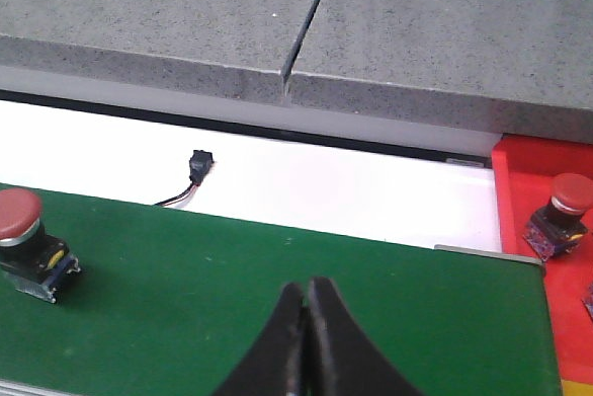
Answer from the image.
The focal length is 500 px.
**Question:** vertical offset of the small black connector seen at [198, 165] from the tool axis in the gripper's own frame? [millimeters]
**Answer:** down 90 mm

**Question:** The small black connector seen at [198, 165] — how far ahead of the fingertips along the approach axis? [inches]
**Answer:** 15.1 in

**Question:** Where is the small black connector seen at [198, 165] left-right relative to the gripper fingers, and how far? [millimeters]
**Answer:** left 112 mm

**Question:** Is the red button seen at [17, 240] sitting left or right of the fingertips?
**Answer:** left

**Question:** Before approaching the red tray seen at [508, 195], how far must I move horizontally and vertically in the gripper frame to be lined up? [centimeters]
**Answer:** right 18.3 cm, down 10.0 cm

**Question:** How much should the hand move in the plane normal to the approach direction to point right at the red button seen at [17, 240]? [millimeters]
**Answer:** left 172 mm, down 64 mm

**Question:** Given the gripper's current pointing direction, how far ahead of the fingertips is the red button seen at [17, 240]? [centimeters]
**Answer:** 16.6 cm

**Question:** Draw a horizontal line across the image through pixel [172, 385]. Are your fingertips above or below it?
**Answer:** above

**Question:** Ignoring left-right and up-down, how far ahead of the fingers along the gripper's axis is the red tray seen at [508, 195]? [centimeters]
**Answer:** 32.9 cm

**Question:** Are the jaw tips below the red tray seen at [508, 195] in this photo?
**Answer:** yes

